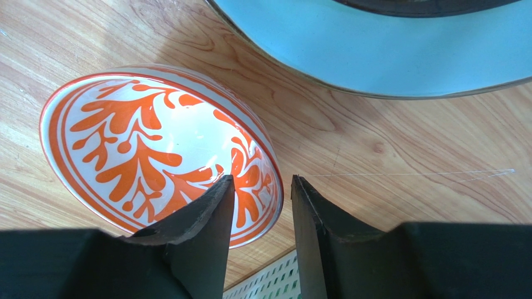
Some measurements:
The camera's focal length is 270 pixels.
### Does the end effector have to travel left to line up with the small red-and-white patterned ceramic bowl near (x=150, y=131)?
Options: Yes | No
Yes

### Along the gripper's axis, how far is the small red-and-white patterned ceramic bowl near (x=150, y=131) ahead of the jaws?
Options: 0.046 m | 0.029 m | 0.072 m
0.029 m

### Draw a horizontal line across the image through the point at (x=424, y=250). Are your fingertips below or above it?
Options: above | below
above

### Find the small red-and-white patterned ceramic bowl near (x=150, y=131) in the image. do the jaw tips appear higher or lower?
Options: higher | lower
lower

